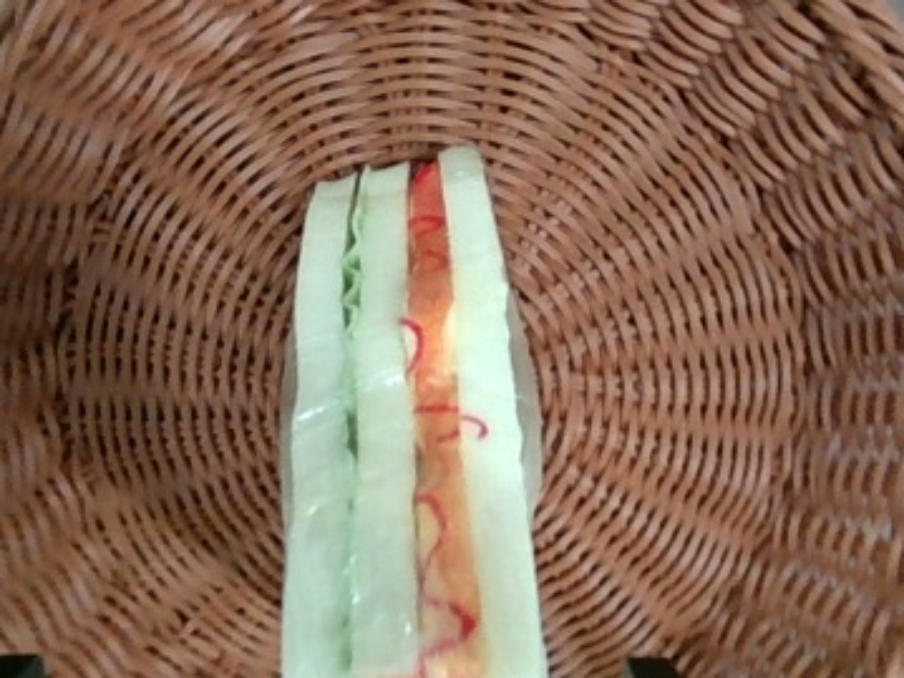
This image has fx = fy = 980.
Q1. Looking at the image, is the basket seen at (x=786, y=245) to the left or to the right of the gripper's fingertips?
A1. Right

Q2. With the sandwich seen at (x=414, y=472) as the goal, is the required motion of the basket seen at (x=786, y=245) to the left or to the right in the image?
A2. Left

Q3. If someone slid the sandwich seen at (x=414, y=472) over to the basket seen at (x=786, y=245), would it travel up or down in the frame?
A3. Up

